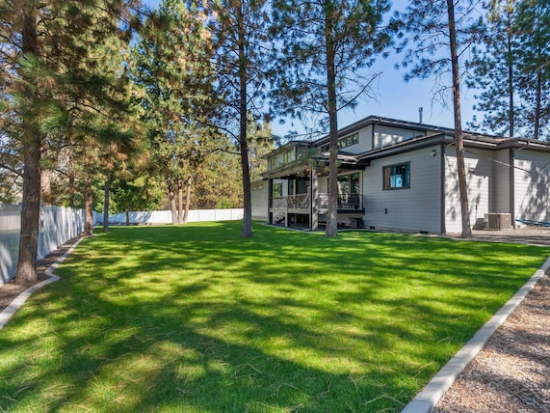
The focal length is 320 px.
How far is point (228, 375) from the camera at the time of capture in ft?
8.06

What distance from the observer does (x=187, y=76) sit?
38.0 feet

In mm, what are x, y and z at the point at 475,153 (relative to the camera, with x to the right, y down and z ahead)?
(8233, -2155, 12736)

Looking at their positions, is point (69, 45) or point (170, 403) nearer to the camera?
point (170, 403)

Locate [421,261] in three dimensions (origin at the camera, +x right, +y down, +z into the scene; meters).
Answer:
(3.02, 1.12, 6.43)

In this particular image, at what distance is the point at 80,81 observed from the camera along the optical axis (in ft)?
16.1

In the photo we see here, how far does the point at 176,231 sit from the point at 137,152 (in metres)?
12.9

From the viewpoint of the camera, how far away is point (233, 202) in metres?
43.1

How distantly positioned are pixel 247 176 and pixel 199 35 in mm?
5153

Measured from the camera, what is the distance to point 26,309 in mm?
4069

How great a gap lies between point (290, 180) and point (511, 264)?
17.5m

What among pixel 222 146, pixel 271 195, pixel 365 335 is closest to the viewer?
pixel 365 335

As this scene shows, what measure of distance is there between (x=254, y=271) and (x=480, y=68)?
13216 millimetres

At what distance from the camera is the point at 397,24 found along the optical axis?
10.1 meters

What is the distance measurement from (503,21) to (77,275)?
15162 millimetres

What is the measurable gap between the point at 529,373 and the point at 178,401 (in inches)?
105

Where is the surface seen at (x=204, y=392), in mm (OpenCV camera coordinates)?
(-495, 1312, 2258)

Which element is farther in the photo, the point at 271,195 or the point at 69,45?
the point at 271,195

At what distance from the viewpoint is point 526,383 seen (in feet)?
7.52

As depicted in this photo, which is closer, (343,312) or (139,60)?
(343,312)

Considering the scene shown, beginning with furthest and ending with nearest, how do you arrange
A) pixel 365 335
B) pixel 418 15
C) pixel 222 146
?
1. pixel 222 146
2. pixel 418 15
3. pixel 365 335

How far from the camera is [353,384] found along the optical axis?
2.29 m

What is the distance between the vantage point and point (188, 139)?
2500 cm
